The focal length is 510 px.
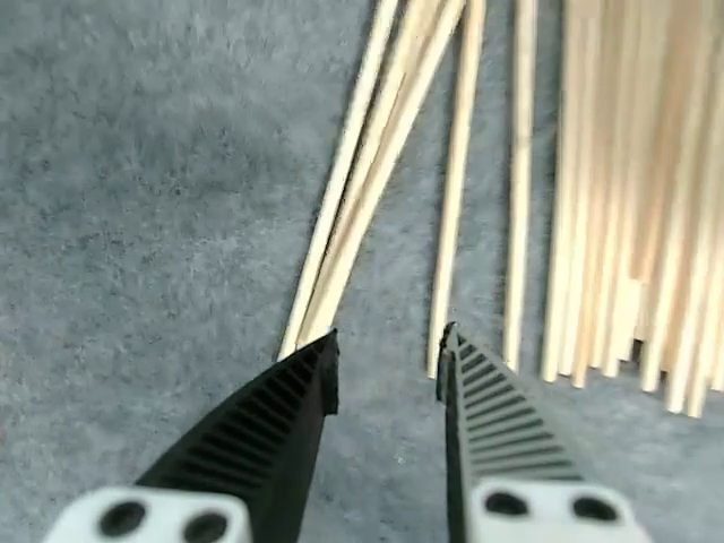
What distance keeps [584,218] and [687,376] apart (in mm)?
74

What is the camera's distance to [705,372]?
0.640ft

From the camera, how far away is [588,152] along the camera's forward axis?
186mm

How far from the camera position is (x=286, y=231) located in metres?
0.217

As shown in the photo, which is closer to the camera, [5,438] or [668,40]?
[668,40]

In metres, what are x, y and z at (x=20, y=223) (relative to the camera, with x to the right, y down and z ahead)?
(-0.160, -0.022, 0.241)

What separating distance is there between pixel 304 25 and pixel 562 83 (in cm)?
9.9

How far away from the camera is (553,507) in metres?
0.073

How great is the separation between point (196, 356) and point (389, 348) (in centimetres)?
9.2

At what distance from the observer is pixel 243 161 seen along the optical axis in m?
0.214

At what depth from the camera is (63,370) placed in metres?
0.255

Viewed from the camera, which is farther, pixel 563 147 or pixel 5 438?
pixel 5 438

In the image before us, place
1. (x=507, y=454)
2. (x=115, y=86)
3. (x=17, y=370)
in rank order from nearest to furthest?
(x=507, y=454)
(x=115, y=86)
(x=17, y=370)

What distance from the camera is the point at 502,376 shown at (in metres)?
0.109

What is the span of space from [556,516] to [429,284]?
141 millimetres

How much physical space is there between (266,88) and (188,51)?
0.118 ft

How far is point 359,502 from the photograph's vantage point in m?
0.240

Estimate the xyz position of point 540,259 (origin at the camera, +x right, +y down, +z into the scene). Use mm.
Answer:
(70, -4, 200)

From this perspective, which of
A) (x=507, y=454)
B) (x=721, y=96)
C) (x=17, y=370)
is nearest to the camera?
(x=507, y=454)

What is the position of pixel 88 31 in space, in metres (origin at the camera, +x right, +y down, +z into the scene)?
(-0.115, -0.100, 0.215)

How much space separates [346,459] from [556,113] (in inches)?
6.75

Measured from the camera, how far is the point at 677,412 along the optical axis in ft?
0.659

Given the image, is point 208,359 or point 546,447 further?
point 208,359
